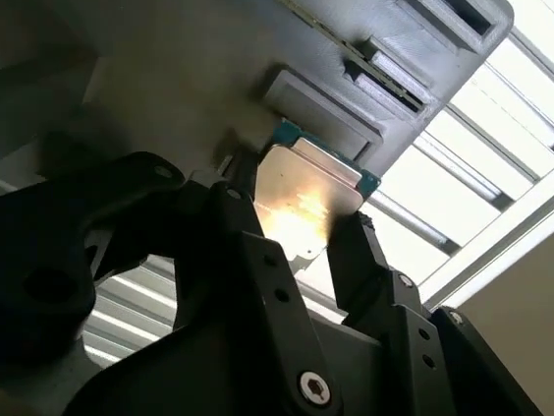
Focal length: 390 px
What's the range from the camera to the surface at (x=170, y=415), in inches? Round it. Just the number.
2
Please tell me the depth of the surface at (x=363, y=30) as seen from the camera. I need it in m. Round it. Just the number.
0.17
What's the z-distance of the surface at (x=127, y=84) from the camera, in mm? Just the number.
183
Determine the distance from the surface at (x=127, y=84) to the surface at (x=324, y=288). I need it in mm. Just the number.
166
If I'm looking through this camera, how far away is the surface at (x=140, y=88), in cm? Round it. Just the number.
18
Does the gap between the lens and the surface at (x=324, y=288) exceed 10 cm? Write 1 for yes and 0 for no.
1
